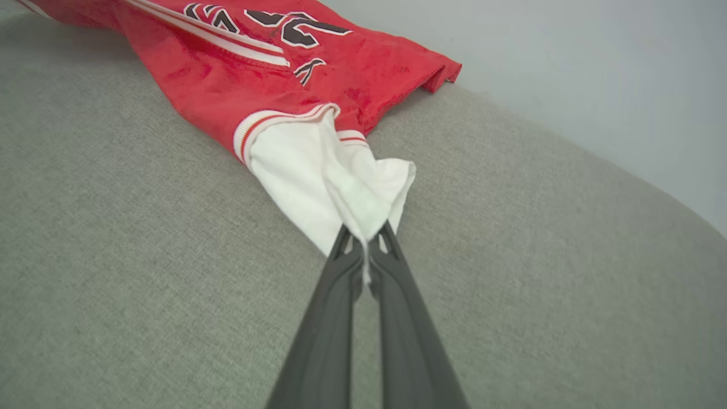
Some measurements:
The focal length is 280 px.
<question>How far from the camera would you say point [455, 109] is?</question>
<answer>Approximately 28.1 cm.</answer>
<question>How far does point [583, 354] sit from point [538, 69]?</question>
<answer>Estimated: 38.4 cm.</answer>
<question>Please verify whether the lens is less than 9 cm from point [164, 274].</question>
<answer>nope</answer>
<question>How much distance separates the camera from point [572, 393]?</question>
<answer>Roughly 15.6 cm.</answer>
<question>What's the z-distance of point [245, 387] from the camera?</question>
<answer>Maybe 13.4 cm.</answer>
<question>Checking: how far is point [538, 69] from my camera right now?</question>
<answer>Roughly 39.3 cm.</answer>
